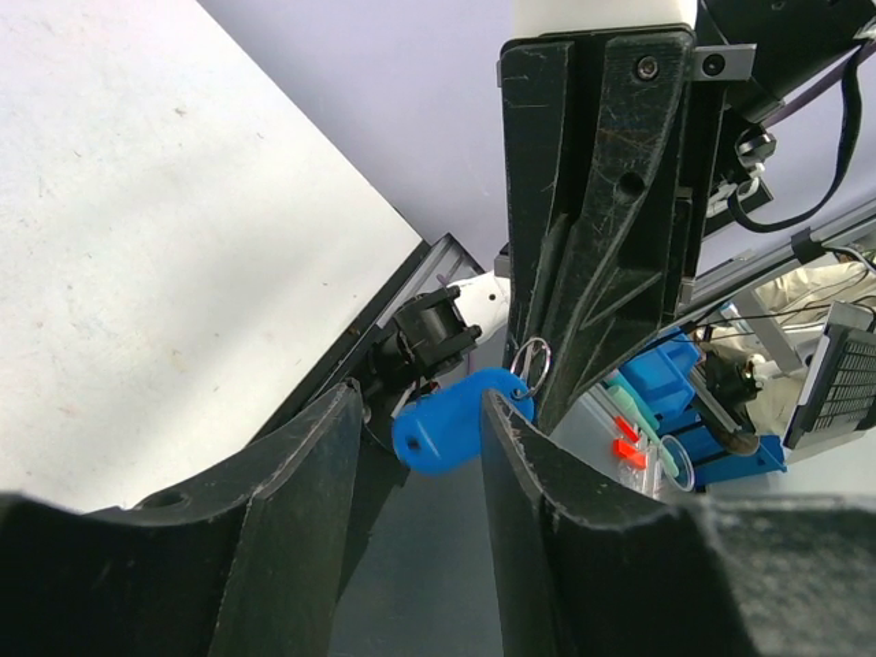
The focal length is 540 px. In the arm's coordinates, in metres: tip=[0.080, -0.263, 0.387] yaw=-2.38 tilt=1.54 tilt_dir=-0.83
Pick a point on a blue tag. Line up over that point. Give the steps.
Blue tag: at (435, 431)
Spot straight below the gripper: (91, 595)
Error right in the image ≈ 0.011 m
Error up in the image ≈ -0.006 m (measured parallel to the ground, though from here the point appears above the landing spot)
Image right, in the arm's axes = (cos(yaw), sin(yaw)) = (cos(-2.38), sin(-2.38)) = (-0.724, -0.690)
Image up, in the arm's axes = (-sin(yaw), cos(yaw)) = (0.690, -0.724)
Move = error right × image right + error up × image up = 0.011 × (-0.724, -0.690) + (-0.006) × (0.690, -0.724) = (-0.012, -0.003) m
New position = tip + move = (0.080, -0.263) + (-0.012, -0.003) = (0.068, -0.266) m
Distance to move = √((-0.012)² + (-0.003)²) = 0.012 m
Lined up before moving (within 0.02 m)? 0.012 < 0.02, so yes
